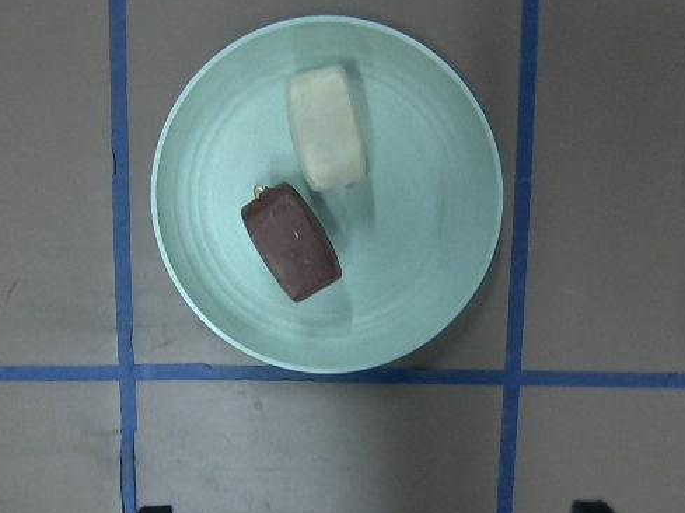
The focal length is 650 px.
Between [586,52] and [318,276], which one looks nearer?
[318,276]

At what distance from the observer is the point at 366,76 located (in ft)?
1.274

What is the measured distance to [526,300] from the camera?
40.8cm

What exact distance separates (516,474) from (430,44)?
0.901 ft

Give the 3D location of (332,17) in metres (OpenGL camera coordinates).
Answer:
(-0.006, 0.133, -0.367)

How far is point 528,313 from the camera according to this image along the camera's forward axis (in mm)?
408

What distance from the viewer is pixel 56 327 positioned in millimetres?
401

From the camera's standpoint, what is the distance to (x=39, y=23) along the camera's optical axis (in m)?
0.386

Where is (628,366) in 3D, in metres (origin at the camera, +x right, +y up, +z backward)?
(0.180, -0.070, -0.412)

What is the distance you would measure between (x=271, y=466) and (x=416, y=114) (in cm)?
23.8

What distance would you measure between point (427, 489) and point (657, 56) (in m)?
0.301

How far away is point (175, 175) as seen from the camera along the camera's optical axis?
38.4 centimetres

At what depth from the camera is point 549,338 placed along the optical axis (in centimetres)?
41.0

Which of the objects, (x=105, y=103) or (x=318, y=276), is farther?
(x=105, y=103)

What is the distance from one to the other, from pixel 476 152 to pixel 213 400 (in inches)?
8.77

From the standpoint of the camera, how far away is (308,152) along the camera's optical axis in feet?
1.198

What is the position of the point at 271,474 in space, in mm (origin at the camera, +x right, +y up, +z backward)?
(-46, -141, -412)

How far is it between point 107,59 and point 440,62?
0.197 meters

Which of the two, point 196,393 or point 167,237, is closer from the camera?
point 167,237

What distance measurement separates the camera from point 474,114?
379 mm

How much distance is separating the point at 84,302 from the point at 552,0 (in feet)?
1.105
